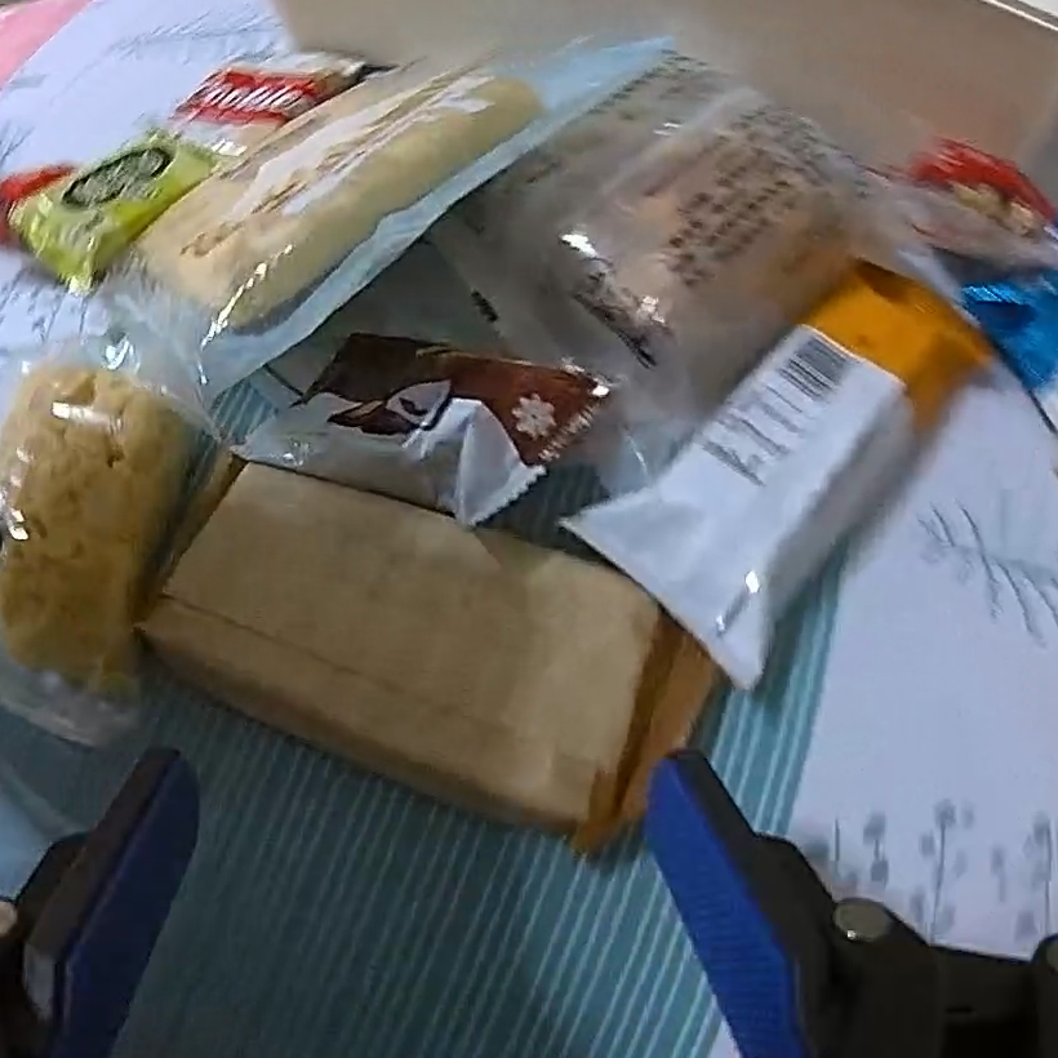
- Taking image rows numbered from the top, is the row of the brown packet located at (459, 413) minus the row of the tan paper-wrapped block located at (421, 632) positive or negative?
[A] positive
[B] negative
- B
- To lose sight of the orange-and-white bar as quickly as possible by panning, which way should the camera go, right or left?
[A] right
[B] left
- B
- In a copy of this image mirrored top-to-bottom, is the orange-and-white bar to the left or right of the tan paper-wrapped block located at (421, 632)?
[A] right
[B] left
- A
